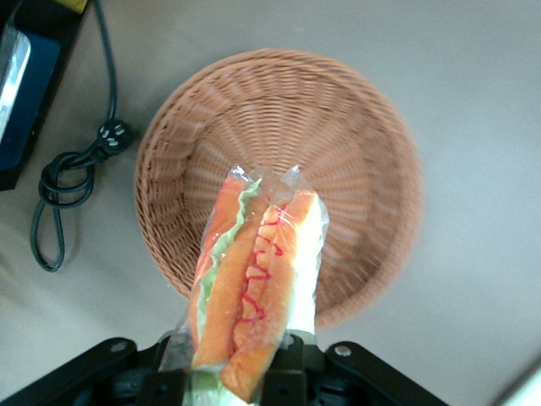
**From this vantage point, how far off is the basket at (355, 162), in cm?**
Its depth is about 35.3 cm.

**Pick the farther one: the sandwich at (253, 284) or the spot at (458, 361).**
The spot at (458, 361) is further away.

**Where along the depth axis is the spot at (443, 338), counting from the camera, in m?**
Maybe 0.400 m.

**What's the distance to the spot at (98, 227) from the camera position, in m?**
That's 0.422 m.

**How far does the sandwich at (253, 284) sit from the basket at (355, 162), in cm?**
That's roughly 26.5 cm.

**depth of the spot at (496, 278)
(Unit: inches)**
Estimated at 14.9 in.

